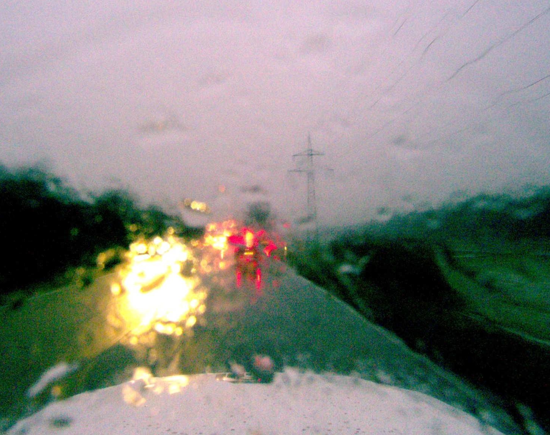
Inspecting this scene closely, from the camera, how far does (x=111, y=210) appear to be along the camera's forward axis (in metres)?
27.4

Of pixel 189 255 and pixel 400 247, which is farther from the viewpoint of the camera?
pixel 189 255

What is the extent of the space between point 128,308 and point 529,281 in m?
38.4

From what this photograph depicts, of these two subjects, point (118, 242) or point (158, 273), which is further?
point (118, 242)

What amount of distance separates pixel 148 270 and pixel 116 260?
1297 cm

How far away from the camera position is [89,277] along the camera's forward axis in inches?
557

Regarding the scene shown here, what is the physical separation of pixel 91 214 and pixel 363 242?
18.9 metres

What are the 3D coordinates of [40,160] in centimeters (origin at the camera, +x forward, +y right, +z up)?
(1905, -1291, 310)

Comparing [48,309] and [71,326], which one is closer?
[71,326]

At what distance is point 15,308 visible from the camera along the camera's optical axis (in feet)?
24.6

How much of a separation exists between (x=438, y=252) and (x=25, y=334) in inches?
479

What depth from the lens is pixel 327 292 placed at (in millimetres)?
9817

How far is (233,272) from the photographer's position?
66.4 feet

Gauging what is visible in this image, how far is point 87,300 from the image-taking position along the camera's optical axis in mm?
8414

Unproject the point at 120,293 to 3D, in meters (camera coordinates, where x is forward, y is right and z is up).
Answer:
(9.48, -4.20, -2.04)

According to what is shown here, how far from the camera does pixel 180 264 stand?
654 inches

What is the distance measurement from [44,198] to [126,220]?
12.0 m

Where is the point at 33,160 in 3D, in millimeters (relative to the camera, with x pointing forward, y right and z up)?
(18792, -13126, 3028)

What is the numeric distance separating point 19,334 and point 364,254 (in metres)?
13.9

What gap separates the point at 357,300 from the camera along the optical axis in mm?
8520

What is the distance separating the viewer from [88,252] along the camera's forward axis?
71.0 ft

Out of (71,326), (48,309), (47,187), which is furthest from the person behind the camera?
(47,187)

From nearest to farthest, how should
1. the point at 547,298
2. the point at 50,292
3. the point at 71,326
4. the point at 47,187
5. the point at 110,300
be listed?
the point at 71,326 < the point at 110,300 < the point at 50,292 < the point at 47,187 < the point at 547,298
